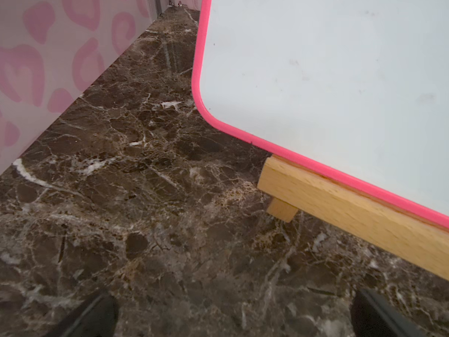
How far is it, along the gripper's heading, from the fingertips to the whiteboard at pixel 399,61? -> 61 millimeters
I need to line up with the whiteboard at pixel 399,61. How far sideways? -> right by 77 millimeters
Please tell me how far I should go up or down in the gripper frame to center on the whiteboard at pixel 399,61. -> up by 74 millimeters
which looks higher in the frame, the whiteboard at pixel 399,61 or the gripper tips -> the whiteboard at pixel 399,61
